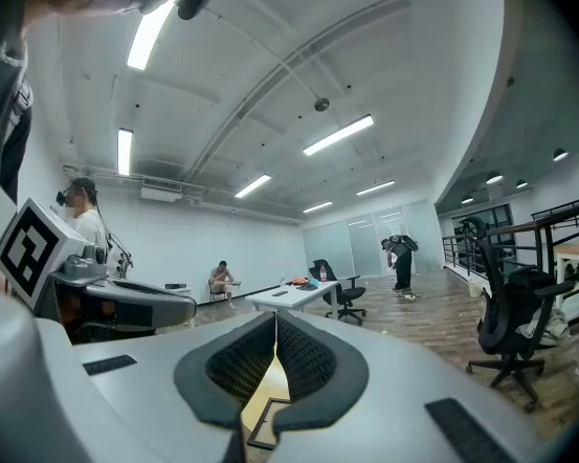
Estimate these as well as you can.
* **the surface at (163, 158) vs the surface at (390, 313) nearer:** The surface at (390, 313)
* **the surface at (247, 95) camera depth:** 1.84 m
* **the surface at (359, 162) camera distance:** 4.65 m
* **sensor-to-surface at (347, 265) distance:** 6.08 m
* **the surface at (247, 95) to the surface at (402, 189) dist:** 5.76 m
* **distance camera to the surface at (260, 118):** 2.60 m
* **the surface at (163, 158)–the surface at (347, 265) distance:** 6.73 m
* **the surface at (402, 189) depth:** 5.10 m
